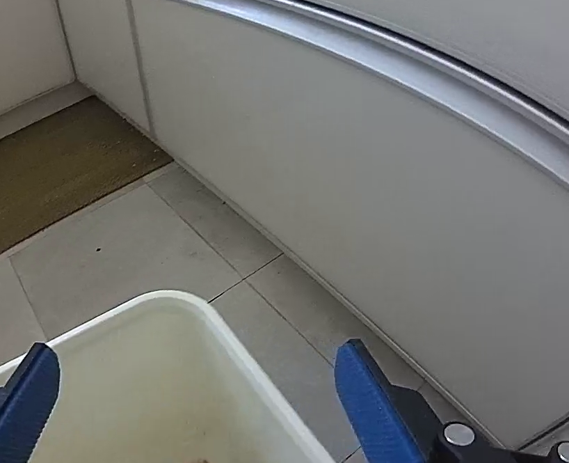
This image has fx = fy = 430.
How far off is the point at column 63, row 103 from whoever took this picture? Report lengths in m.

0.956

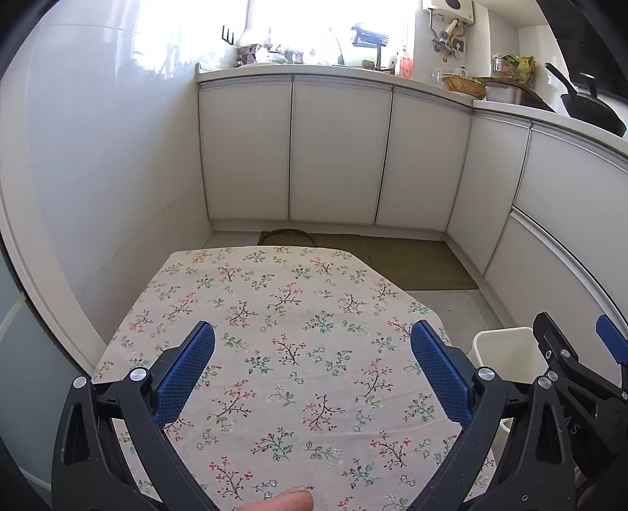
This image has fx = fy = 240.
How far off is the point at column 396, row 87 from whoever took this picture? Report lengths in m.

0.778

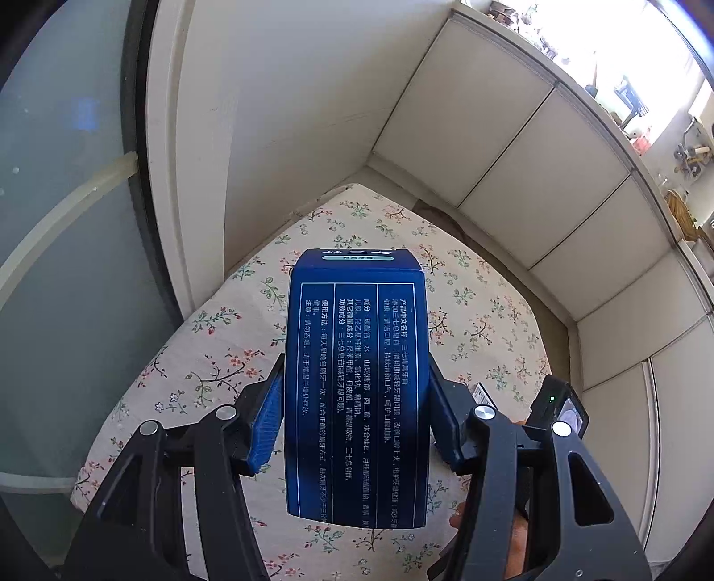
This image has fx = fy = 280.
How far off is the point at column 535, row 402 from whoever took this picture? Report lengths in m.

0.198

